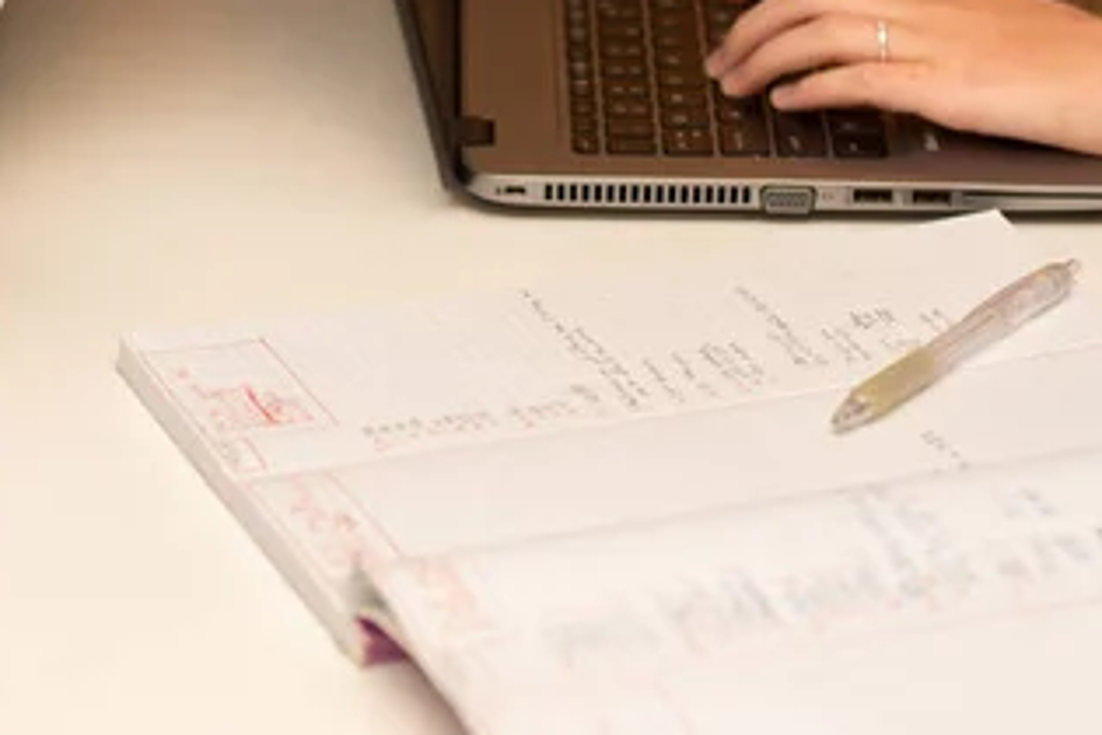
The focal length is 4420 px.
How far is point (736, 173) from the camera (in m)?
1.28
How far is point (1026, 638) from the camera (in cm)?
104.7
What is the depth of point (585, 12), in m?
1.40
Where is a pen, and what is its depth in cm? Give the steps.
Pixel: (953, 344)
Endpoints: (830, 428), (1075, 264)
Span in the image = √((1075 - 830)² + (428 - 264)²) = 295 px
True span ≈ 7.8 cm
Depth = focal length × true span / span in the image = 4420 × 7.8 / 295 = 116.9 cm
